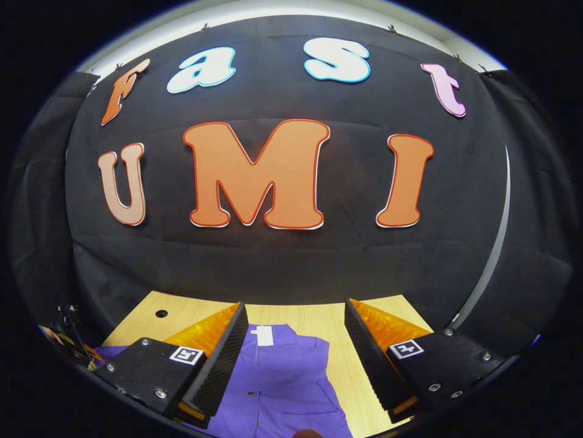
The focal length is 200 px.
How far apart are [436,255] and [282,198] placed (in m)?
0.618

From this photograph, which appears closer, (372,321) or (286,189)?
(372,321)

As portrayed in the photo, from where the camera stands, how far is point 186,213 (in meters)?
0.470

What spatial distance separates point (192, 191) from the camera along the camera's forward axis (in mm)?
442

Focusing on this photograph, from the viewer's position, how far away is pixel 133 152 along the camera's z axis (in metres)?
0.384

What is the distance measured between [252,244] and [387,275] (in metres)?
0.481

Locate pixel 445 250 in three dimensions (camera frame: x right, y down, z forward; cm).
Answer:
(58.9, 13.2, 56.6)

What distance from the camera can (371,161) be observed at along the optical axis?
1.417 feet

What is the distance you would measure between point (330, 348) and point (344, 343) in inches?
1.96

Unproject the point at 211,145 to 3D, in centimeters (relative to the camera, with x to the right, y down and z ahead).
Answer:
(-18.1, -19.1, 39.3)

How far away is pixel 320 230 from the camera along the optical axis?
0.505 metres

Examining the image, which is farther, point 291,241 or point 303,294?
point 303,294

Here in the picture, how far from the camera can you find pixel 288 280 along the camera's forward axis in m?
0.597

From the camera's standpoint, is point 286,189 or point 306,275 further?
point 306,275

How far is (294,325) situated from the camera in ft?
1.881

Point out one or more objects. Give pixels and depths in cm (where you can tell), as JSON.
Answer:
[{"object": "garment", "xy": [287, 377]}, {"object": "white tag", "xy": [263, 336], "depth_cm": 50.9}]

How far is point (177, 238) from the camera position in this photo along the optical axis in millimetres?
505

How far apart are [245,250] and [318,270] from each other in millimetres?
230
